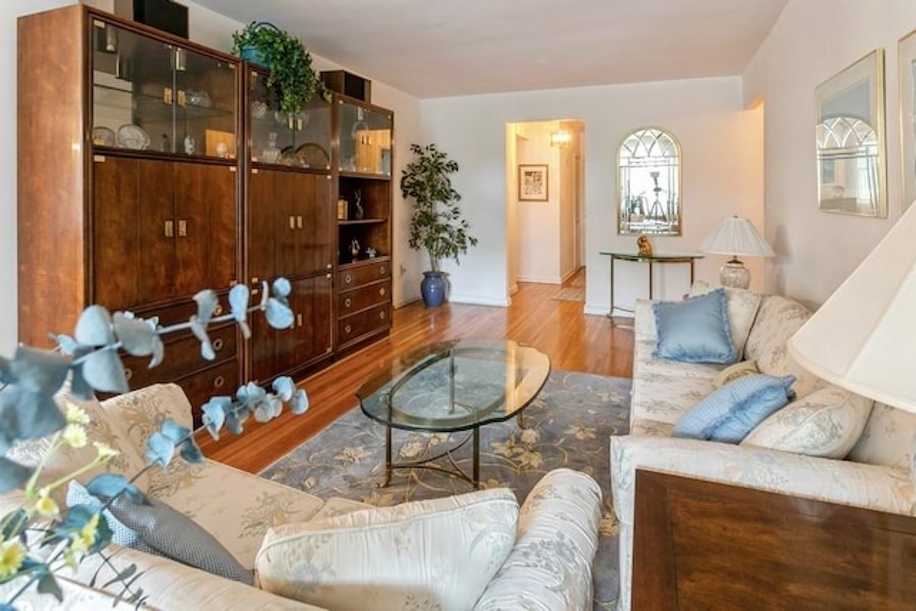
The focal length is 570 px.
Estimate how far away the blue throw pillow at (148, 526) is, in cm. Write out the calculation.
Endpoints: (69, 484), (252, 584)
True span ≈ 37.6 cm
Span in the image = √((252 − 69)² + (584 − 484)²) = 209 px
Depth = focal length × true span / span in the image = 570 × 37.6 / 209 = 102.5 cm
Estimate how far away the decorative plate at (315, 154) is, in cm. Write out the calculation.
Endpoints: (296, 156), (330, 156)
True span ≈ 25.4 cm
Span in the image = 330 − 296 = 34 px
Depth = focal length × true span / span in the image = 570 × 25.4 / 34 = 425.8 cm
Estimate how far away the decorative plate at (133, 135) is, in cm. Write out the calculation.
Endpoints: (116, 137), (148, 137)
True span ≈ 16.5 cm
Span in the image = 148 − 116 = 32 px
Depth = focal length × true span / span in the image = 570 × 16.5 / 32 = 293.9 cm
